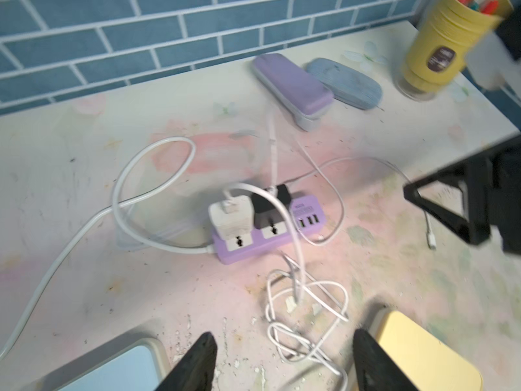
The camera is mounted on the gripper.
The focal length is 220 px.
Input: What lateral direction should the gripper take to approach the purple power strip at pixel (305, 208)?
[A] right
[B] left
Output: A
Input: Which side should the gripper move toward to decrease its distance from the white adapter at pixel (231, 213)?
[A] left
[B] right
Output: A
